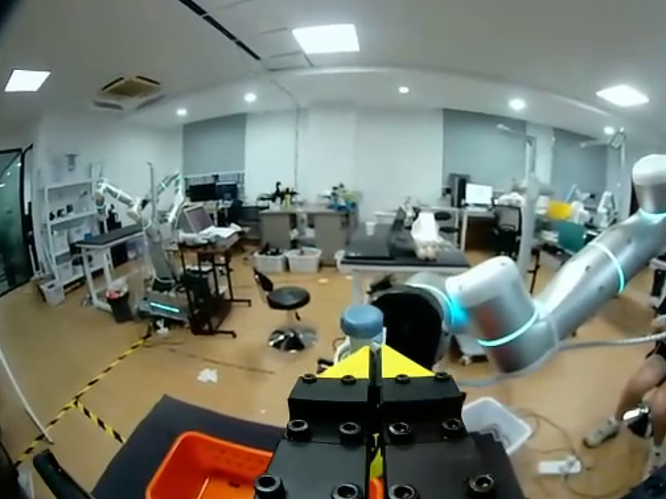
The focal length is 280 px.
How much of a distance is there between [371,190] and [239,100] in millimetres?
2789

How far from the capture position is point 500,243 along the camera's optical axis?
314.1 cm

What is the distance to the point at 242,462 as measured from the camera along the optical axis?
0.31 metres

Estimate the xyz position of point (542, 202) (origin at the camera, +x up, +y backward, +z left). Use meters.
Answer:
(0.885, -4.161, -3.901)

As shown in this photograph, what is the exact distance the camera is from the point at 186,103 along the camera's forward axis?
11.971 ft

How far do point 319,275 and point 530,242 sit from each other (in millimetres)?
2380

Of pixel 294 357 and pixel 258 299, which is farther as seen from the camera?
pixel 258 299

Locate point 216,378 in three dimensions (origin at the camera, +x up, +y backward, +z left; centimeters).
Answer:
(-83.0, -158.6, 78.7)

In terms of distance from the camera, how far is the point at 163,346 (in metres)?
1.85

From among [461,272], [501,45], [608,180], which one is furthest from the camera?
[608,180]

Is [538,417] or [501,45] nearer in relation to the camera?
[538,417]

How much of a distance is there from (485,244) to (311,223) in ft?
10.46

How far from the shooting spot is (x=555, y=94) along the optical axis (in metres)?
2.47

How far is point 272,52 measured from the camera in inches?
97.57

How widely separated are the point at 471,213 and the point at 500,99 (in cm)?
193.1

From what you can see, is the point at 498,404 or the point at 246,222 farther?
the point at 246,222

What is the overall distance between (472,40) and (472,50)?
24.5 centimetres

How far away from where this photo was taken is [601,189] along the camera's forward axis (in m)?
3.85

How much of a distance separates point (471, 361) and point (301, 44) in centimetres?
314.8

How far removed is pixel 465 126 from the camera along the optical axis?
4.31 m

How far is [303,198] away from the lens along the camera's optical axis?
4.82m

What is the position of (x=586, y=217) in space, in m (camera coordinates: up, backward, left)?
(0.426, -2.612, -3.358)

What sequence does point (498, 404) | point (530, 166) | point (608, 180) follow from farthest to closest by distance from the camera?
point (608, 180) > point (530, 166) > point (498, 404)
